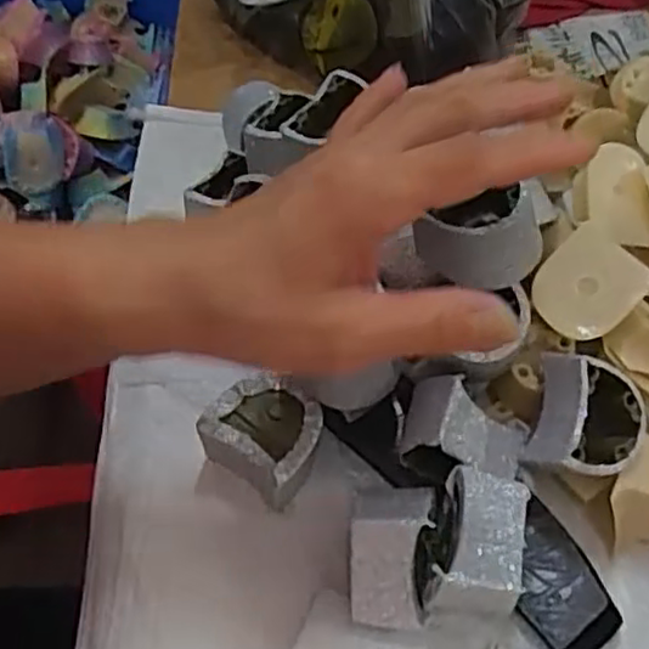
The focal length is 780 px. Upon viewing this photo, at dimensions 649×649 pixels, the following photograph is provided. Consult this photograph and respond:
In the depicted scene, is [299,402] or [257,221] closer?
[257,221]

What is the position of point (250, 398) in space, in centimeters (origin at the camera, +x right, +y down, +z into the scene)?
(-3.3, 3.2, 36.0)

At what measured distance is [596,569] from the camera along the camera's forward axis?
0.34 m

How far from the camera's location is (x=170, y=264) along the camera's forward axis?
0.839ft

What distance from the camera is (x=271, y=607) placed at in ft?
1.10

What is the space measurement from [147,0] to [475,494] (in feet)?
2.38

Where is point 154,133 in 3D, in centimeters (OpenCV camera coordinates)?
(-11.1, -12.6, 51.2)

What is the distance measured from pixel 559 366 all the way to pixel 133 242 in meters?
0.18

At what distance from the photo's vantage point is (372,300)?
0.819ft

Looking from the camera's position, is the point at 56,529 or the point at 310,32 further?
the point at 56,529

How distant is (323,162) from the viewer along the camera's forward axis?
0.830 ft

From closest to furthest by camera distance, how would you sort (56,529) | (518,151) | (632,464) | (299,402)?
(518,151) < (632,464) < (299,402) < (56,529)

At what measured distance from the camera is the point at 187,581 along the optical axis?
346 millimetres

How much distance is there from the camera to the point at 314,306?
0.793 feet

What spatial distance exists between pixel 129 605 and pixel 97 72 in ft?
1.62

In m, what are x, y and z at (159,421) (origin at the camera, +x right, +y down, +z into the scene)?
(-0.078, 0.045, 0.389)

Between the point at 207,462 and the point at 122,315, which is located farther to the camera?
the point at 207,462

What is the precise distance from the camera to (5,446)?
898mm

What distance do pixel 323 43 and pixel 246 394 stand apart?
9.97 inches

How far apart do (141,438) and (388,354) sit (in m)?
0.18

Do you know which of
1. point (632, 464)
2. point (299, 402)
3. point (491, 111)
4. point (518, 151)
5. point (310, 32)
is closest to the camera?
point (518, 151)

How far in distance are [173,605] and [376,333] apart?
0.17m

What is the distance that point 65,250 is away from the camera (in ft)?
0.89
